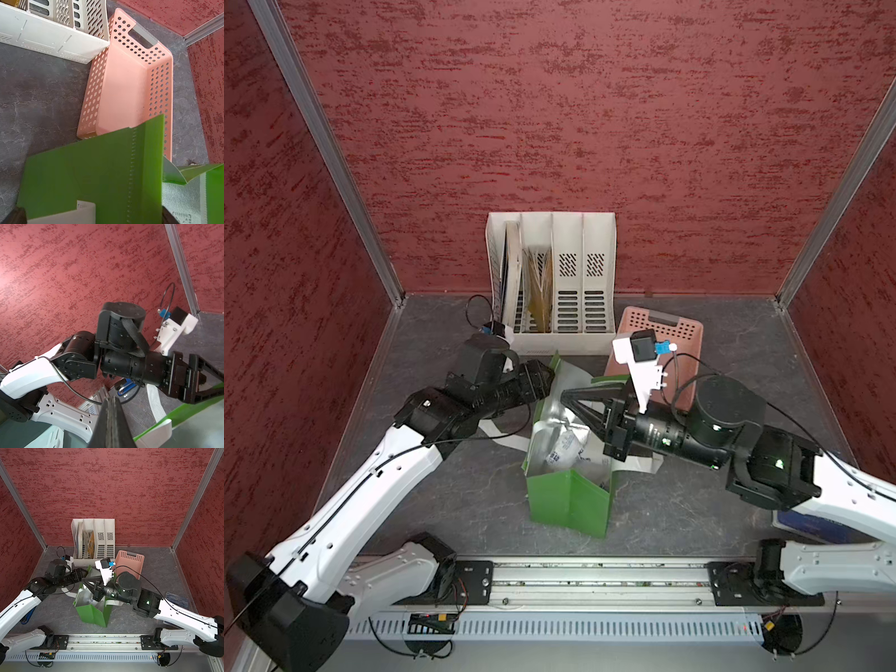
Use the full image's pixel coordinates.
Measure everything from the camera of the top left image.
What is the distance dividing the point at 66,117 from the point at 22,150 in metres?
0.106

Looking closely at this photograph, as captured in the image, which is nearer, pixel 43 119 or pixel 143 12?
pixel 43 119

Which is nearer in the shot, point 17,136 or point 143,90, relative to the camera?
point 17,136

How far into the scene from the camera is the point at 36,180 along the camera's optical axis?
0.238m

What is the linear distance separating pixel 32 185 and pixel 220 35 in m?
0.838

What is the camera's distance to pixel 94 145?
166mm

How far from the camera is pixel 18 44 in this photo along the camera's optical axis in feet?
1.079

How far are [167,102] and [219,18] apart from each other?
490 millimetres

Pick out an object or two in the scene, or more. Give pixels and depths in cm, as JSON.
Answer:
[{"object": "green folder", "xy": [112, 175], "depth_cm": 13.3}]

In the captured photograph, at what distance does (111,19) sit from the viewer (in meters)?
0.433

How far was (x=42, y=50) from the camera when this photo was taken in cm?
36.1

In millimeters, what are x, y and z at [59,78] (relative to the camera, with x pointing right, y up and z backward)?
(-114, 67, -382)

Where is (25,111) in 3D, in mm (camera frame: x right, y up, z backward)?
(-158, 0, -320)

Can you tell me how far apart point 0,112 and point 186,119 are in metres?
0.583

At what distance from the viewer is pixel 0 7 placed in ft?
0.807

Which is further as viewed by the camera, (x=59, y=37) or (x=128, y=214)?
(x=59, y=37)

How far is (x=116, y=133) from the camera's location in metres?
0.150

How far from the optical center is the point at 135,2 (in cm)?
63.5
